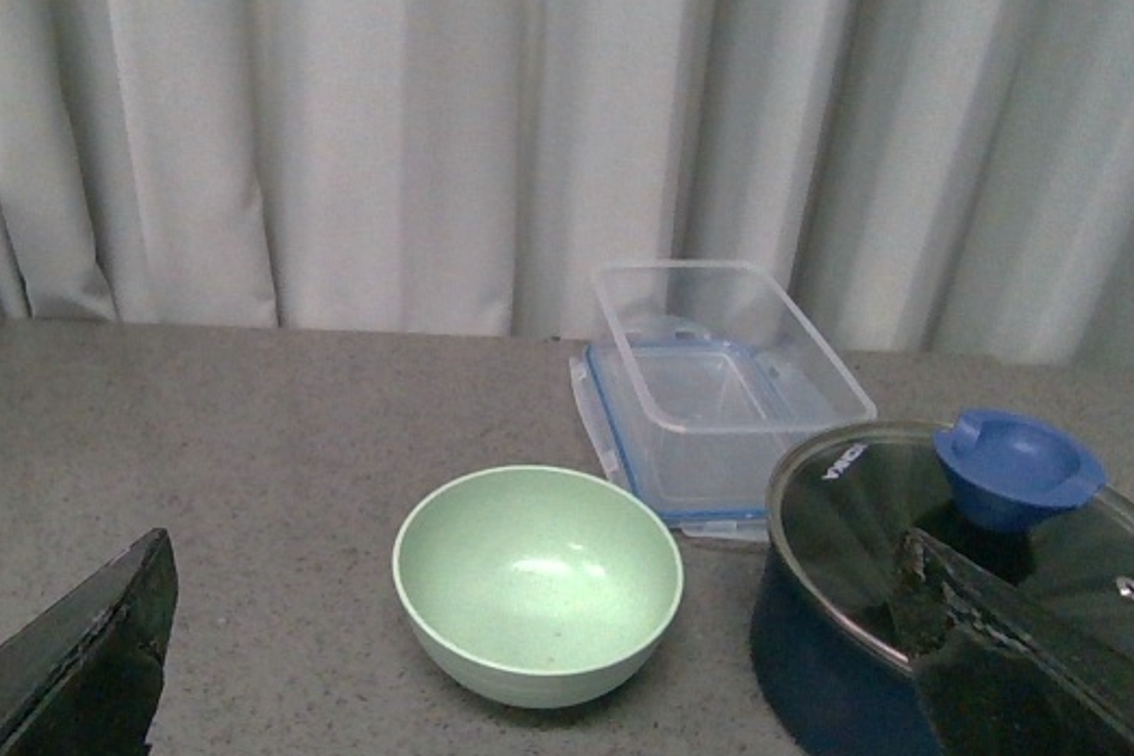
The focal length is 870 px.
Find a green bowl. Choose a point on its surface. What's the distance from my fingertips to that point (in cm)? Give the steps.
Where the fingertips would meet: pixel (512, 550), depth ≈ 10.0 cm
Green bowl: pixel (537, 574), depth ≈ 45.9 cm
Forward = object depth - fingertip depth = 45.9 - 10.0 = 35.9 cm
Right of the fingertips ≈ 4.2 cm
Down from the fingertips ≈ 9.3 cm
Distance = sqrt(forward^2 + right^2 + down^2) = sqrt(35.9^2 + 4.2^2 + 9.3^2) = 37.3 cm
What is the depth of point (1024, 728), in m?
0.079
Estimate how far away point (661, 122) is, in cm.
60.8
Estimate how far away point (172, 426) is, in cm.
60.0
